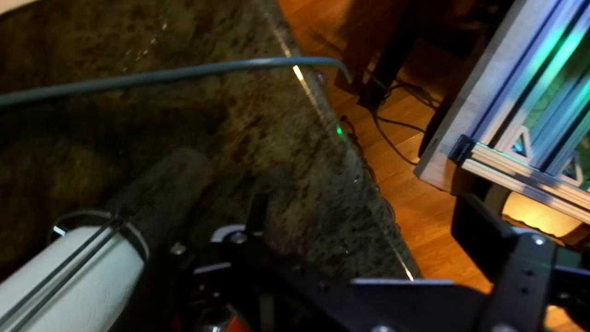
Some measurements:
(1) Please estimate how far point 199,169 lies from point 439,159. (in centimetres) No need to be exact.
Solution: approximately 32 centimetres
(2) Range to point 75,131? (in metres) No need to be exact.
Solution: approximately 0.38 metres
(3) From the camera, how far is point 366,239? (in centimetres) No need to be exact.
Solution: approximately 41 centimetres
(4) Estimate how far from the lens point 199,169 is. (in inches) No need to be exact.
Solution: approximately 15 inches
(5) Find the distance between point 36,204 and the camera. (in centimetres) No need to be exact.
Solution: approximately 41 centimetres
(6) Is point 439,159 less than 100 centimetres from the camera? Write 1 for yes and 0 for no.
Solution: 1
